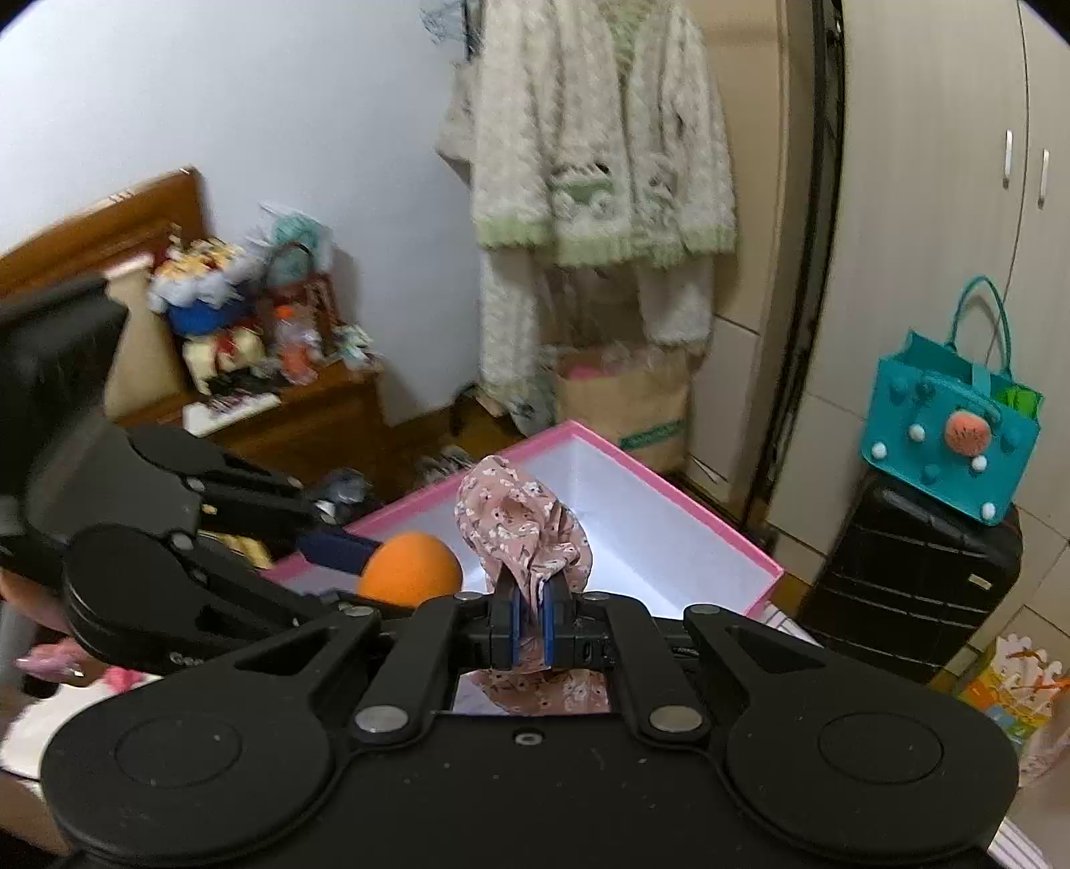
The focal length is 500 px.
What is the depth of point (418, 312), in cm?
143.6
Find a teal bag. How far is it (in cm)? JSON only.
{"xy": [949, 426], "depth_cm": 52.9}
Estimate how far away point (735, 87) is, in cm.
76.8
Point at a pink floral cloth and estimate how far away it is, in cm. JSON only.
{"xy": [514, 523], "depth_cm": 14.4}
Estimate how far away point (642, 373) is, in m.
1.088
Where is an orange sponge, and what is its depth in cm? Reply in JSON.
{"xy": [414, 568], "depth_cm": 19.2}
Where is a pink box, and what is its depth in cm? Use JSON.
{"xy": [659, 547], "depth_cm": 36.4}
